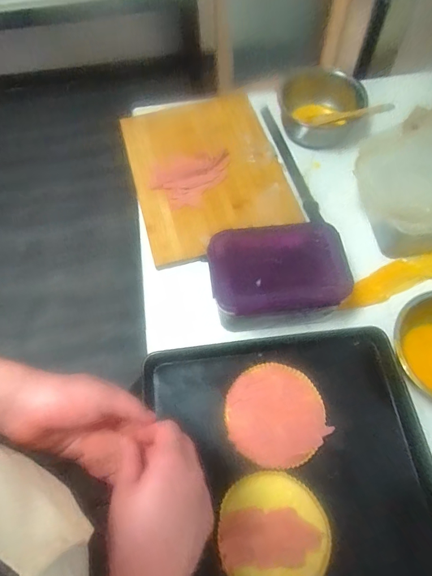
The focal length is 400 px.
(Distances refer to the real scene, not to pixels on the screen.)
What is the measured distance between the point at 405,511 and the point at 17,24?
77.00 inches

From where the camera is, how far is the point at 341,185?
2.814 feet

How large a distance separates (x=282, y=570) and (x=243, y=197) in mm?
628

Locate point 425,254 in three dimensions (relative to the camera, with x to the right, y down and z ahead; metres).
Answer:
(0.379, -0.061, 0.715)

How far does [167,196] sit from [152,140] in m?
0.157

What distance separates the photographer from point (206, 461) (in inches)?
22.58

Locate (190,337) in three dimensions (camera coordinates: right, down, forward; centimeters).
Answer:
(-4.7, 9.2, 73.4)

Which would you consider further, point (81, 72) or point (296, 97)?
point (81, 72)

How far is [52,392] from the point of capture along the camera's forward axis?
1.202 ft

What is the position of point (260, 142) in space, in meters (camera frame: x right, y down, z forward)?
(0.096, -0.308, 0.840)

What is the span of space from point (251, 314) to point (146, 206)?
33.6 cm

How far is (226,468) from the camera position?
56.5 centimetres

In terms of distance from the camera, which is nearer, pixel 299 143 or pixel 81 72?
pixel 299 143

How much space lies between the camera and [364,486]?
0.574 metres

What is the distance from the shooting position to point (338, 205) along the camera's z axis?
2.860 ft

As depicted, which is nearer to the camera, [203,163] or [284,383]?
[284,383]

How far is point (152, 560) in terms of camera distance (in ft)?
1.025

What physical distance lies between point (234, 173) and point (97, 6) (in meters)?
1.284

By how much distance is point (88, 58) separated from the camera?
1978 mm

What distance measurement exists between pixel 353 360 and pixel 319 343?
5.8 centimetres

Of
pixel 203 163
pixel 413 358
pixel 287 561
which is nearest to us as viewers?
pixel 287 561

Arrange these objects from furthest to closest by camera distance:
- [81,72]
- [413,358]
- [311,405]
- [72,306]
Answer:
[81,72]
[72,306]
[413,358]
[311,405]

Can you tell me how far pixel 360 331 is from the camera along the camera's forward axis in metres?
0.632
